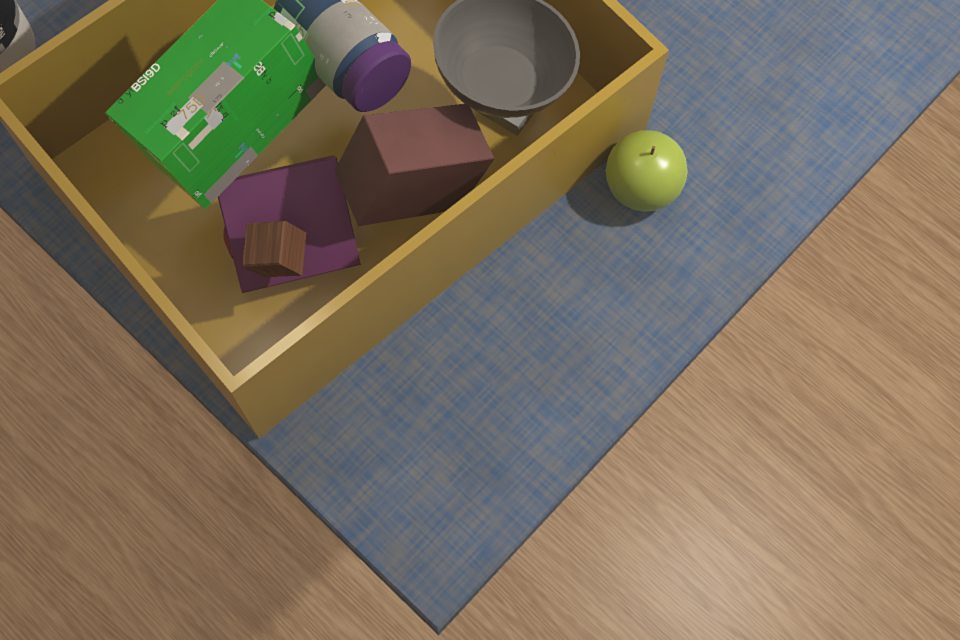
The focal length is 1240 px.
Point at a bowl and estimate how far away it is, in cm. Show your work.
Location: (506, 55)
Opposite edges: (435, 59), (579, 59)
Apparent span = 579 - 435 = 144 px
Physical span ~ 10.7 cm
Distance = focal length * physical span / apparent span = 1240 * 10.7 / 144 = 92.1 cm
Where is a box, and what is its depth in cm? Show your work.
Location: (219, 96)
Opposite edges: (153, 163), (292, 23)
Apparent span = sqrt((292 - 153)**2 + (163 - 23)**2) = 197 px
Physical span ~ 13.5 cm
Distance = focal length * physical span / apparent span = 1240 * 13.5 / 197 = 85.0 cm
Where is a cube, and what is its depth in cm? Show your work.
Location: (274, 249)
Opposite edges: (244, 249), (304, 249)
Apparent span = 304 - 244 = 60 px
Physical span ~ 4.3 cm
Distance = focal length * physical span / apparent span = 1240 * 4.3 / 60 = 88.9 cm
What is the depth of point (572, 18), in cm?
97.8
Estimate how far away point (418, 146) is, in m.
0.880
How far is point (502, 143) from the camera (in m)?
1.010
